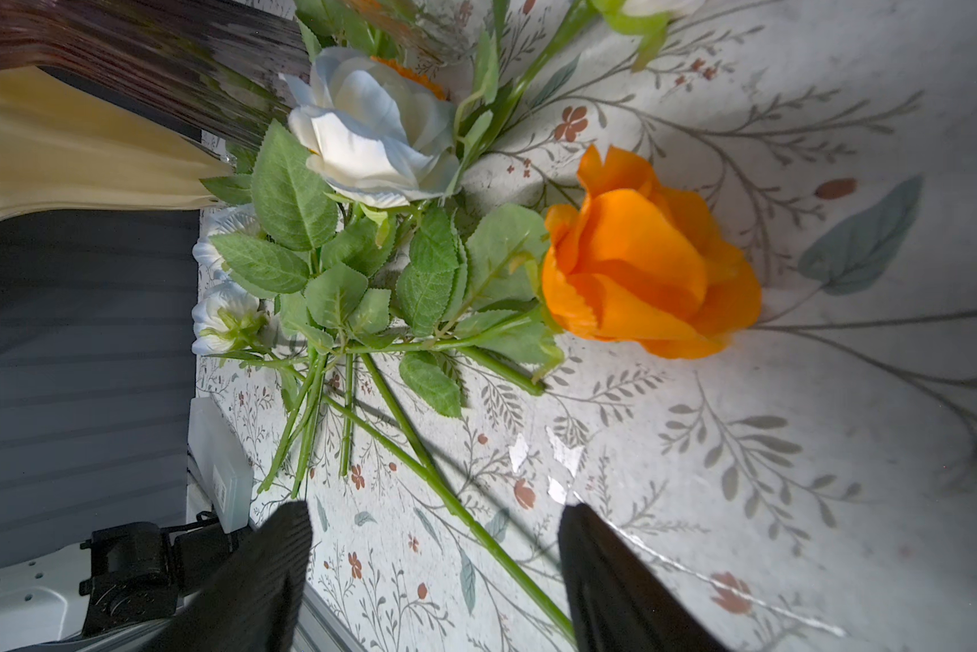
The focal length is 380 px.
- Seen from the wrist camera, if the arm fetches the orange rose located at x=644, y=277 and brings it back to the gripper's starting point, is the trip out a move to the left? Answer in JSON.
- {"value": "no"}
- Which side of the orange rose located at x=644, y=277 would you tap to send it toward the middle of the picture, left or right? Answer in JSON.
- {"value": "right"}
- If the camera may only move in a straight line, which of the orange rose located at x=644, y=277 or the stem located at x=474, y=353 is the longer trip to bump? Answer in JSON.
- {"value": "the stem"}
- Would it be a mistake to say the stem located at x=474, y=353 is farther from the camera than the orange rose located at x=644, y=277? Answer in JSON.
- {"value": "no"}
